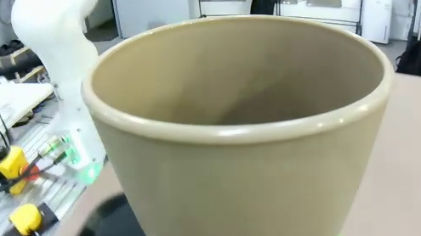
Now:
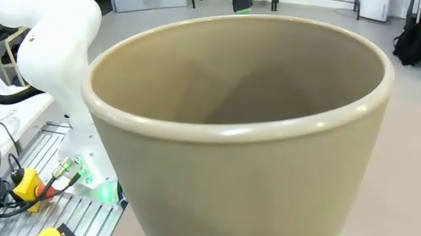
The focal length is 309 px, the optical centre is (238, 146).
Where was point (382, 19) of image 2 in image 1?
[384, 41]
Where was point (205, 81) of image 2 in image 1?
moved
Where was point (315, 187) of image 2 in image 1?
on the gripper
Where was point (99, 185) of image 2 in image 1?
[85, 166]
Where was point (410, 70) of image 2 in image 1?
hidden
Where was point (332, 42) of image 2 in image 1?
on the gripper
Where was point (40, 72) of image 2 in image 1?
[32, 27]
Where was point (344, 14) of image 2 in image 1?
hidden
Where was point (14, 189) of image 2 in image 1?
out of view
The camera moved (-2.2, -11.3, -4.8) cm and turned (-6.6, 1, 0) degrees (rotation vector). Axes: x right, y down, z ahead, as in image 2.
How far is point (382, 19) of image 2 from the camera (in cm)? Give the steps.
Same point in image 1: (384, 41)
Lens distortion: too large to triangulate
Estimated depth ≈ 316.0 cm
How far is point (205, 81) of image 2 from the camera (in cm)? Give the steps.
Same point in image 1: it moved, so can't triangulate
Estimated depth ≈ 11.5 cm
